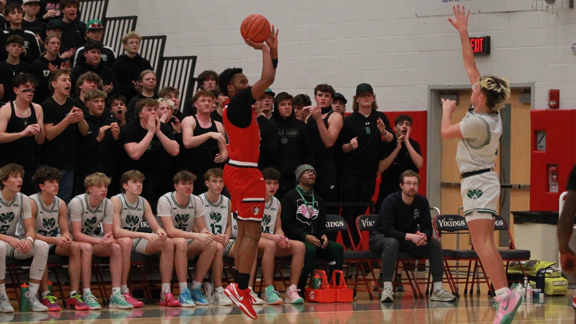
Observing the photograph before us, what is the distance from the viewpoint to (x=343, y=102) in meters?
21.3

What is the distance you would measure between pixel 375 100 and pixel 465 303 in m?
7.65

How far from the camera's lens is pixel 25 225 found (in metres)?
15.7

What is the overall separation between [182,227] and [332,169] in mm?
3066

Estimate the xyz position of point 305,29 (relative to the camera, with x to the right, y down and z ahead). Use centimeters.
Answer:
(30, -224, 2611)

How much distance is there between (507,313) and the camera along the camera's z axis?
11.1 metres

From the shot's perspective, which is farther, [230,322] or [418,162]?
[418,162]

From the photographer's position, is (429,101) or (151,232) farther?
(429,101)

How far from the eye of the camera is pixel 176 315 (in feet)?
48.6

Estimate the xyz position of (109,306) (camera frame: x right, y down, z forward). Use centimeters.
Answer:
(-184, 150, 1595)

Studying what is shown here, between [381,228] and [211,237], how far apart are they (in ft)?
8.40

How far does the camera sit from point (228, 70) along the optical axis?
12.9m

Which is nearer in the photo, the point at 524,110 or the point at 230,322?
the point at 230,322

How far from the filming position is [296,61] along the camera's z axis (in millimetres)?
26187

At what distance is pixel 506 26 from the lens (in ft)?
73.9

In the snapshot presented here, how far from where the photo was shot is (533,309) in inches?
643

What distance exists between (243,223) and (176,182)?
4400 mm

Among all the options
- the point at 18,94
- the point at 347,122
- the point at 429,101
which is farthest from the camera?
the point at 429,101

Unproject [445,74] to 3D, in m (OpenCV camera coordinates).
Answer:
(2.40, -1.33, 23.52)

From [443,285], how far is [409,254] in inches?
75.8

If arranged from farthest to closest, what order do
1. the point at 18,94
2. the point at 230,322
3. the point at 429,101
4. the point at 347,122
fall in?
the point at 429,101 → the point at 347,122 → the point at 18,94 → the point at 230,322

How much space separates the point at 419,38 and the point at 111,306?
9.56 meters

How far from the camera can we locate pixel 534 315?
15.2 meters
